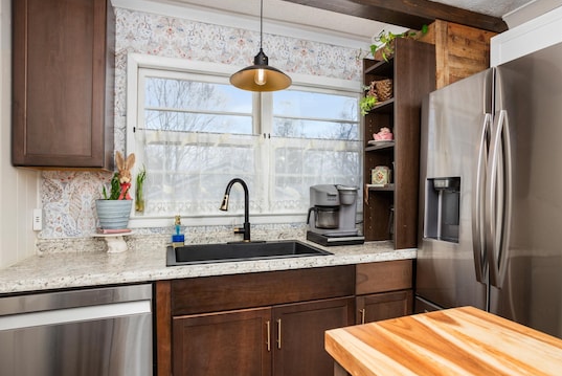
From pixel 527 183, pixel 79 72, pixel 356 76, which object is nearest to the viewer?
pixel 527 183

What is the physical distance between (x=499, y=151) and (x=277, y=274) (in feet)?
3.90

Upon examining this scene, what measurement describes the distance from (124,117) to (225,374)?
5.38 ft

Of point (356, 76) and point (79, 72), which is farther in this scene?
point (356, 76)

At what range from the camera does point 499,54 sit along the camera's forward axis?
6.60ft

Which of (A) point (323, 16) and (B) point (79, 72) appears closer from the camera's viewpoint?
(B) point (79, 72)

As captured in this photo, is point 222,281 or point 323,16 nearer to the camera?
point 222,281

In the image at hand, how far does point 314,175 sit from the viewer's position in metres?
2.52

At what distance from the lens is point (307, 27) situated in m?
2.46

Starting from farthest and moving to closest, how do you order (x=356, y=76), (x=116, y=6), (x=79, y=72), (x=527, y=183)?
(x=356, y=76) → (x=116, y=6) → (x=79, y=72) → (x=527, y=183)

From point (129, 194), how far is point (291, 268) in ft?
3.78

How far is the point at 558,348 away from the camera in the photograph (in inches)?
28.7

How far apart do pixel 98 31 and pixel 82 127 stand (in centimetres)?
51

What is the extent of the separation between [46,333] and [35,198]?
908 millimetres

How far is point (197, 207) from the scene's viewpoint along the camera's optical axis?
223 centimetres

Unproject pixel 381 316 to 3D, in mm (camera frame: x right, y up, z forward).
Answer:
(588, -754, 1898)

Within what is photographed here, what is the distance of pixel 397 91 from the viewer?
2.04 m

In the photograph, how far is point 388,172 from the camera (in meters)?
2.33

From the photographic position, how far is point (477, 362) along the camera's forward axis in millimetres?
661

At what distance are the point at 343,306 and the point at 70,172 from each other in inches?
70.7

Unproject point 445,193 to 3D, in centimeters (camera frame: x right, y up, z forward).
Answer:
(97, -3, 191)

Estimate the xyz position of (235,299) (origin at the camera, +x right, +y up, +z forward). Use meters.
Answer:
(-0.22, -0.55, 1.61)

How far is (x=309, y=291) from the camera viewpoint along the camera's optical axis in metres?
1.73
